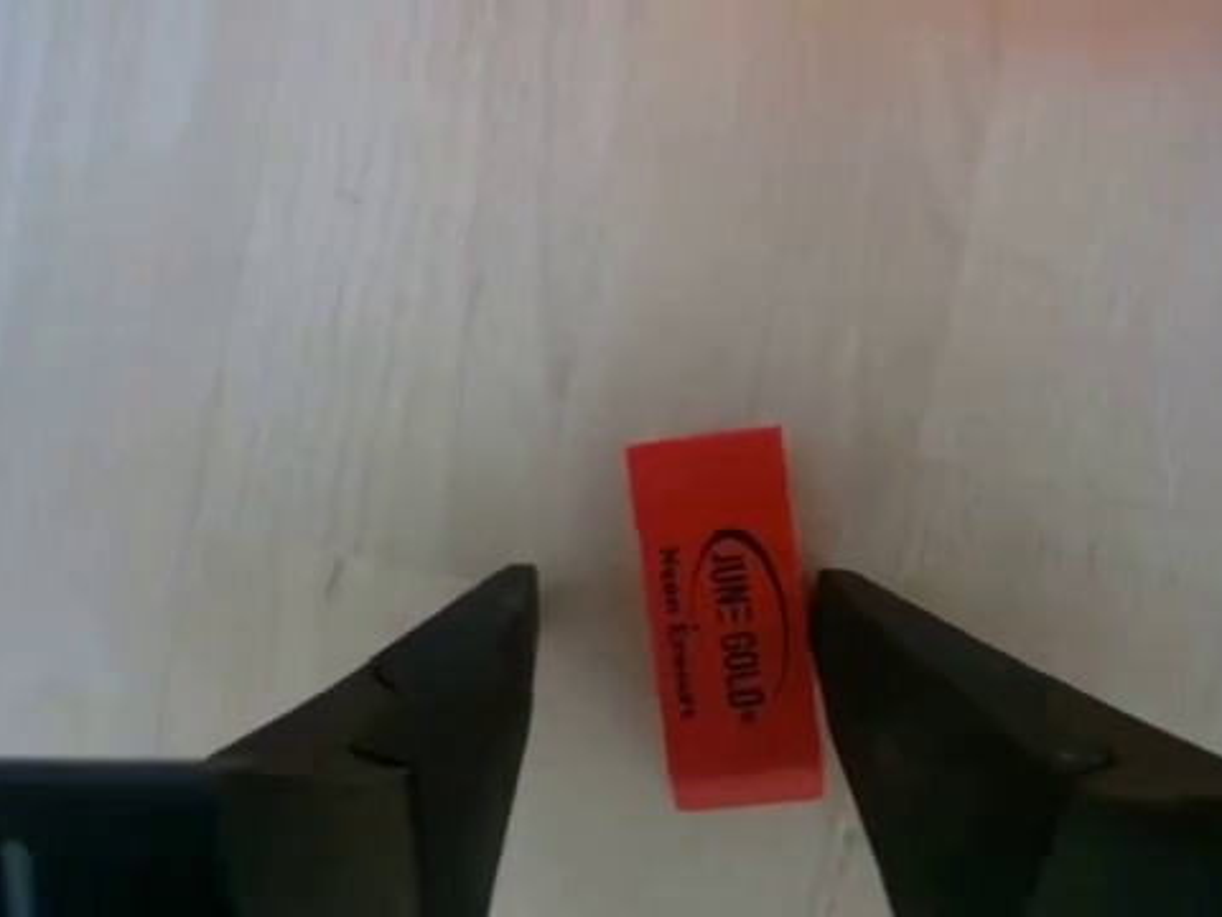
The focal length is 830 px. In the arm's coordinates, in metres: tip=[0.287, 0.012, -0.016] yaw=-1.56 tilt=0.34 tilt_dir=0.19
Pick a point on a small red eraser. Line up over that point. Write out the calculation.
Small red eraser: at (709, 480)
Going straight down, the gripper lands at: (681, 610)
Error right in the image ≈ 0.003 m
Error up in the image ≈ 0.017 m
Image right, in the arm's axes = (cos(yaw), sin(yaw)) = (cos(-1.56), sin(-1.56)) = (0.011, -1.000)
Image up, in the arm's axes = (-sin(yaw), cos(yaw)) = (1.000, 0.011)
Move = error right × image right + error up × image up = 0.003 × (0.011, -1.000) + 0.017 × (1.000, 0.011) = (0.017, -0.003) m
Target = tip + move = (0.287, 0.012) + (0.017, -0.003) = (0.304, 0.009) m
Distance to move = √(0.017² + (-0.003)²) = 0.017 m
Lined up already (within 0.02 m)? 0.017 < 0.02, so yes
